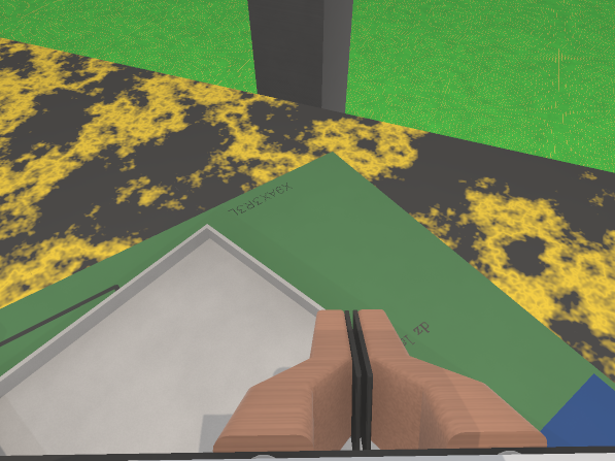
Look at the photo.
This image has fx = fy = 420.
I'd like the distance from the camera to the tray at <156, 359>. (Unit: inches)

The depth is 9.8 inches.

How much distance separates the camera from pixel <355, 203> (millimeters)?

I'd estimate 338 millimeters.

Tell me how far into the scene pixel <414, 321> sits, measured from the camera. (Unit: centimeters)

Pixel <414, 321> sits about 26.8 centimeters away.

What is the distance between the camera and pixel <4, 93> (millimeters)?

Estimated at 449 millimeters.

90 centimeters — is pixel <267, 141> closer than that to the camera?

yes

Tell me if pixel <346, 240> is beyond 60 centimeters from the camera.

no

